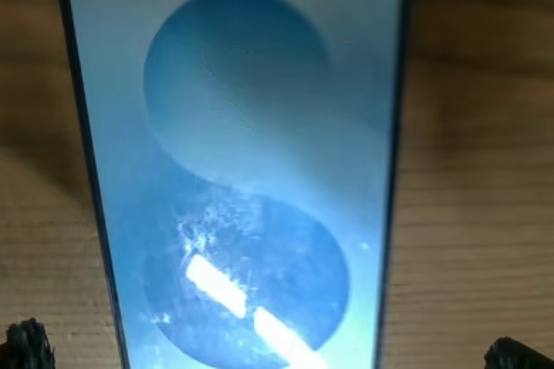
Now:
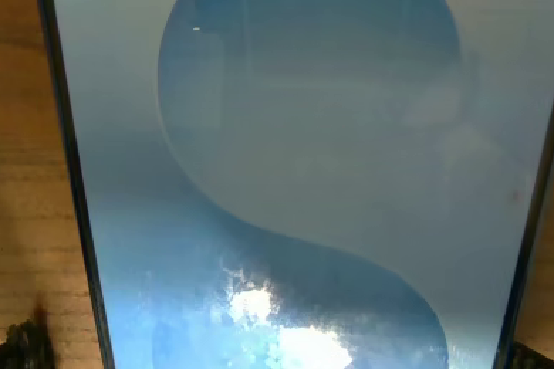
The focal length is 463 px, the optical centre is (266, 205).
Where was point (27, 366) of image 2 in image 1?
on the gripper
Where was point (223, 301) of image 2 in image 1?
[192, 237]
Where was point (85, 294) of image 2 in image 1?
[90, 240]
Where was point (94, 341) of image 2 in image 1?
[96, 276]
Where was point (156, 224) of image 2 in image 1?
[142, 182]
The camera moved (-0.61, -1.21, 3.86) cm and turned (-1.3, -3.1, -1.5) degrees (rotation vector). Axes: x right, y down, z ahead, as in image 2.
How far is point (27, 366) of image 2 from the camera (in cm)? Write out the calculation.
Same point in image 1: it moves with the camera, so can't triangulate
Estimated depth ≈ 9.3 cm
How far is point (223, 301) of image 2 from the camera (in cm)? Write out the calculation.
Same point in image 1: (192, 237)
Lens distortion: small
Corrected for the turn = (192, 237) rotated by (1.3, 3.1, 1.5) degrees = (217, 225)
Shift in y = 225 - 301 = -76 px
Pixels from centre = 225 - 205 = 20 px
Depth = (focal length * move down - pixels from centre * move ahead) / shift = (463 * (-1.21) - 20 * 3.86) / (-76) = (-560.23 - 77.2) / (-76) = -637.43 / (-76) = 8.4 cm
